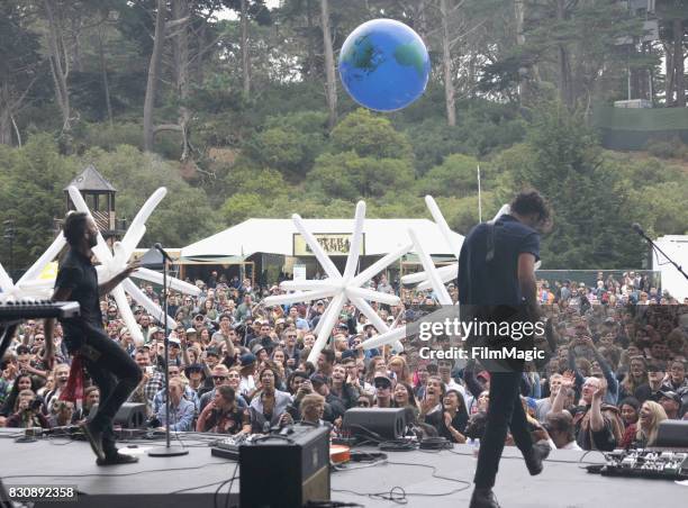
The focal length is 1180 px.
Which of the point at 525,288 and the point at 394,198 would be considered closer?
the point at 525,288

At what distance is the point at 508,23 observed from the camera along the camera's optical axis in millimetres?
65250

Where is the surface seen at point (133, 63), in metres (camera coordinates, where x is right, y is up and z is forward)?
(-10.76, 9.72, 60.25)

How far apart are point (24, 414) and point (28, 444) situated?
2146 mm

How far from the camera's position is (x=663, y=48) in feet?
213

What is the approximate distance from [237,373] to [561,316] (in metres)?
4.89

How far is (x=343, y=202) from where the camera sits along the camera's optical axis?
48.2 meters

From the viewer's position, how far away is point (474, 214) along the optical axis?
45094 mm

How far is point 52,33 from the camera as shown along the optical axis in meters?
58.0

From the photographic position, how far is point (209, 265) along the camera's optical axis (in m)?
39.3

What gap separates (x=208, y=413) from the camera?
29.7 ft

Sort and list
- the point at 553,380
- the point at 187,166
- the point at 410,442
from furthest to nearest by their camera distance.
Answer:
the point at 187,166 > the point at 553,380 > the point at 410,442

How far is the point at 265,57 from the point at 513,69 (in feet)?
46.5

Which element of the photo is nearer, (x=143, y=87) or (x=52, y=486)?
(x=52, y=486)

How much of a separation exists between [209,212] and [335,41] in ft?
56.9

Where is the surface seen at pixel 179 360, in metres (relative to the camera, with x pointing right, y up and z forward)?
(-1.85, -1.19, 13.27)

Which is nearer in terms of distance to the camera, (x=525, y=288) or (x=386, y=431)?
(x=525, y=288)

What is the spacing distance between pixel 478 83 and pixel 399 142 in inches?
398

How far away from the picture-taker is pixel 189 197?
47562 mm

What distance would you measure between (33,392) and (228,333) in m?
3.27

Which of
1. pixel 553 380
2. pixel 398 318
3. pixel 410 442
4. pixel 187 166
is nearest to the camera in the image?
pixel 410 442

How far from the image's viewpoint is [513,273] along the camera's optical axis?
5359mm

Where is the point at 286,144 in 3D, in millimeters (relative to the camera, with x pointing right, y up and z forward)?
(-2725, 5159, 55562)
